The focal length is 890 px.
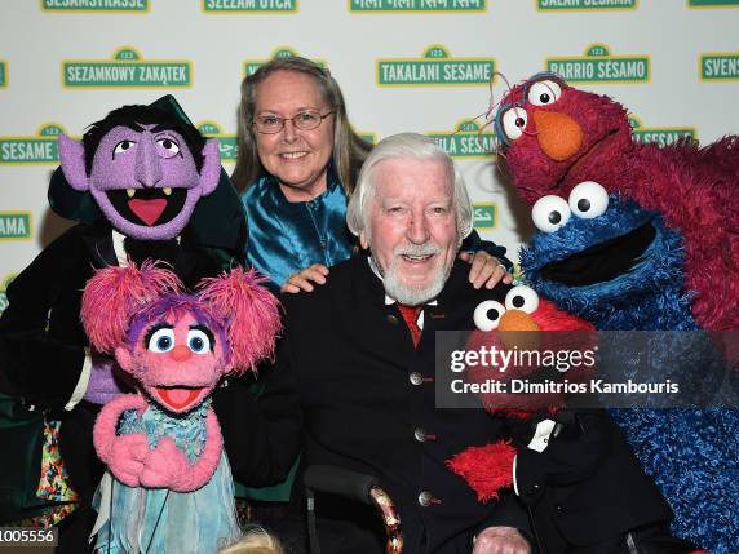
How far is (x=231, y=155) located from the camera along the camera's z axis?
144 inches

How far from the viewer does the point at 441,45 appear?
11.7 feet

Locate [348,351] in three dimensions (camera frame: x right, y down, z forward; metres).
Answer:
(-0.06, 0.20, 2.40)

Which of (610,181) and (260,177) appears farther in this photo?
(260,177)

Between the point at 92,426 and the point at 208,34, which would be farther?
the point at 208,34

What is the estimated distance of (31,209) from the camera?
3.56 meters

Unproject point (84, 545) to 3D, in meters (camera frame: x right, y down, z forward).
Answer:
(-0.73, 0.69, 2.27)

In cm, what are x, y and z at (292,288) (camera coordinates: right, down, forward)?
(-22, 3, 249)

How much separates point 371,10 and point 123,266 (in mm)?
1825

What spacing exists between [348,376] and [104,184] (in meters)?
0.82

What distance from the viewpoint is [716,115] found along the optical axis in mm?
3667

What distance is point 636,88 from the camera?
3635mm

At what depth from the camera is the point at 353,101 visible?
11.8 feet

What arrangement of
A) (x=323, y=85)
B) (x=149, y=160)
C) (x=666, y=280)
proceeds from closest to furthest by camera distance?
(x=666, y=280) → (x=149, y=160) → (x=323, y=85)

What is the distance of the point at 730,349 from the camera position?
6.52ft

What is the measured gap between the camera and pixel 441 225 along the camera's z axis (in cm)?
239

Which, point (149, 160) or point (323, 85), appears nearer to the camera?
point (149, 160)

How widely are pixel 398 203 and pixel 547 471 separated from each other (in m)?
0.80

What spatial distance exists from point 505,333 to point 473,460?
0.36 metres

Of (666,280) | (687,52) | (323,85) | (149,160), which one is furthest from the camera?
(687,52)

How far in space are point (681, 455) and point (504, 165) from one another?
5.92ft

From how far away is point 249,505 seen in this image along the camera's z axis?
253 cm

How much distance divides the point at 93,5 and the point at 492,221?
182 cm
